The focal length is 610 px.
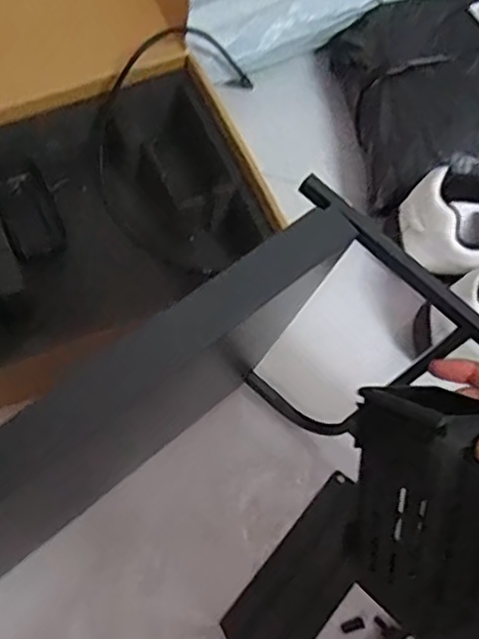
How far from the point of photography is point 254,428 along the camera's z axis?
551 millimetres

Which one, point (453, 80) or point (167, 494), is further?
point (453, 80)

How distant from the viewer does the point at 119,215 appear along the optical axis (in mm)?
648

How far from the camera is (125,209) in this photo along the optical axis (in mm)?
644

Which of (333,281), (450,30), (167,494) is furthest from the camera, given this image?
(450,30)

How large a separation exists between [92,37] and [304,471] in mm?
477

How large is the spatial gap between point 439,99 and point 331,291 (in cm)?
21.1

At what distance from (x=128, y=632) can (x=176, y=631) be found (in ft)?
0.12

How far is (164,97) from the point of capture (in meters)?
0.67

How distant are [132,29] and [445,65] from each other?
12.15 inches

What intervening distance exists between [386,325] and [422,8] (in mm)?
331

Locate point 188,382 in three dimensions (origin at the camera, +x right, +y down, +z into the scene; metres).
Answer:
(-0.046, 0.057, 0.533)

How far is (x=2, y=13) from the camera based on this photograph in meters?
0.69

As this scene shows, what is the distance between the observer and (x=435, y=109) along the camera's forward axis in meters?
0.68

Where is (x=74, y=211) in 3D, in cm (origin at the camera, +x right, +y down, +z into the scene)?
(-17.5, -10.8, 64.7)

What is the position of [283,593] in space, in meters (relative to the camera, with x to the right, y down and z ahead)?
(0.048, 0.294, 0.624)

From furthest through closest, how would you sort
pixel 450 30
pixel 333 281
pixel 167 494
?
1. pixel 450 30
2. pixel 333 281
3. pixel 167 494

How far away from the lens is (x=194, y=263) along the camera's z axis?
61.5 centimetres

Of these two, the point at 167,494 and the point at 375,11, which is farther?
the point at 375,11

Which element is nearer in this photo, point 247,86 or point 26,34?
point 26,34

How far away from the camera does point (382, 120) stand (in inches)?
26.91

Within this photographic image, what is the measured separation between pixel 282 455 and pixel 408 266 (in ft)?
0.71

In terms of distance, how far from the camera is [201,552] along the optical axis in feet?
1.65
